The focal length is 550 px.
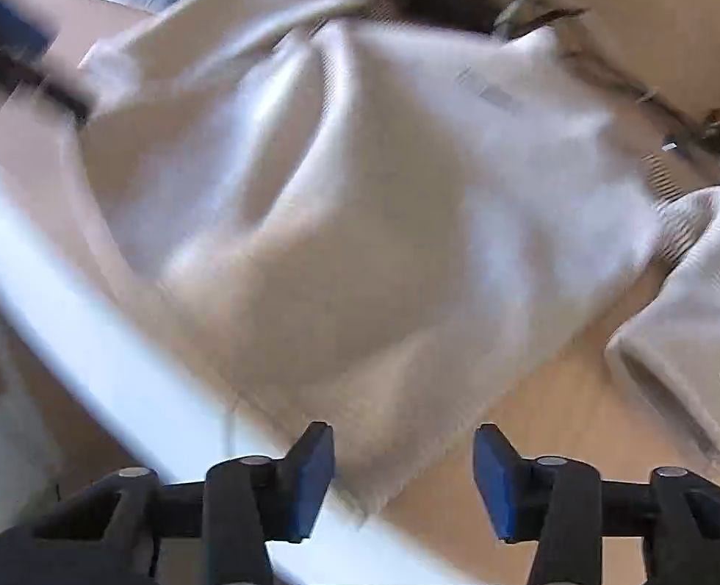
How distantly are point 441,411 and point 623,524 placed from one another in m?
0.10

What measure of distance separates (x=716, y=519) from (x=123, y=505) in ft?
0.30

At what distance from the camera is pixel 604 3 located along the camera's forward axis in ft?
1.49

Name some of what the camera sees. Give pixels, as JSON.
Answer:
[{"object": "shirt", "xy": [358, 191]}]

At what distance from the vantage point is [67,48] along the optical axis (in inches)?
12.70

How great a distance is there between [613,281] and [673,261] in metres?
0.07

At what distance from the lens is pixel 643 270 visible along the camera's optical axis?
263mm

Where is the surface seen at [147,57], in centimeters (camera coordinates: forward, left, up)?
(30.7, 13.7, 14.9)

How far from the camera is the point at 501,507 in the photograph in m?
0.09

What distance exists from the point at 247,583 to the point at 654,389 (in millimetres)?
200

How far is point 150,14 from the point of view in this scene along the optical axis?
1.264ft

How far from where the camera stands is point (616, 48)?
1.526 feet

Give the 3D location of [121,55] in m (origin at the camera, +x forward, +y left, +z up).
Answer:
(0.303, 0.154, 0.151)

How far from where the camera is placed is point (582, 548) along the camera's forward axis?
6.3 cm

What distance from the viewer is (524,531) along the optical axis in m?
0.09
